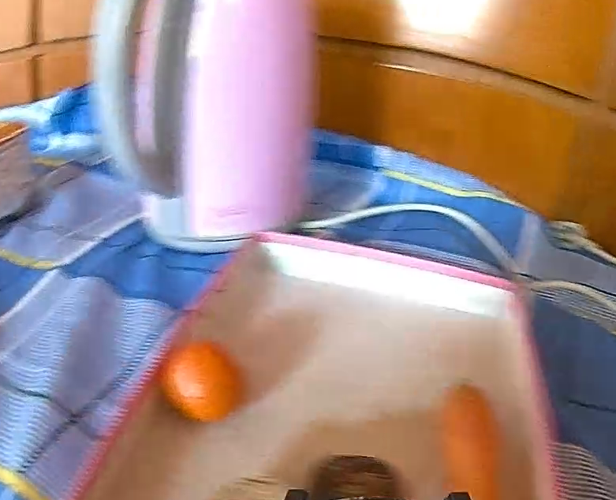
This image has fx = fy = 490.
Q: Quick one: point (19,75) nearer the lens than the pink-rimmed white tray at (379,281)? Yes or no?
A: no
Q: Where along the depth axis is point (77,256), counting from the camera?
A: approx. 359 millimeters
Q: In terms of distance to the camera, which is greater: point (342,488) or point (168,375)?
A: point (168,375)
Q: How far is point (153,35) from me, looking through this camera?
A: approx. 298 millimeters
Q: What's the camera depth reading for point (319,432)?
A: approx. 218 millimeters
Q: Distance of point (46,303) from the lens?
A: approx. 305 millimeters
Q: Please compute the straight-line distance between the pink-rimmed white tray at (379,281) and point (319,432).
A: approx. 133 millimeters
